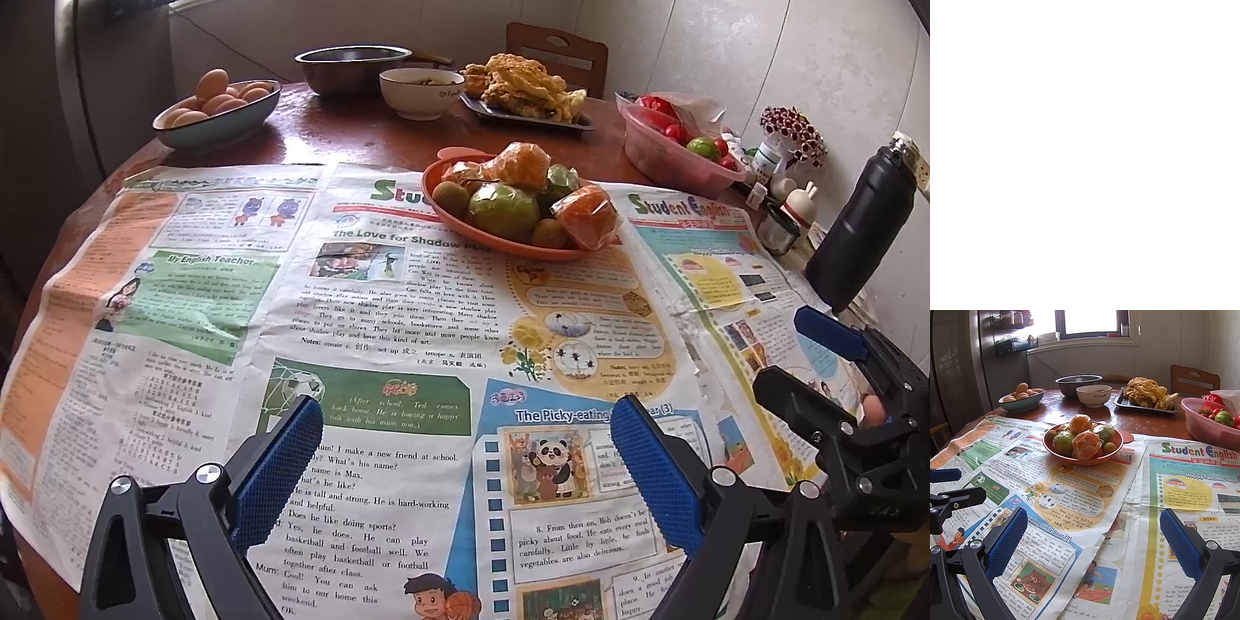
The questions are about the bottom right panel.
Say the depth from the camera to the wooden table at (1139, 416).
The wooden table at (1139, 416) has a depth from the camera of 439 millimeters.

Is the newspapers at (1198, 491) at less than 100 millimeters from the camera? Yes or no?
No

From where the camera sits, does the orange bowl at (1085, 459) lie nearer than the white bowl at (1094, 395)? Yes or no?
Yes

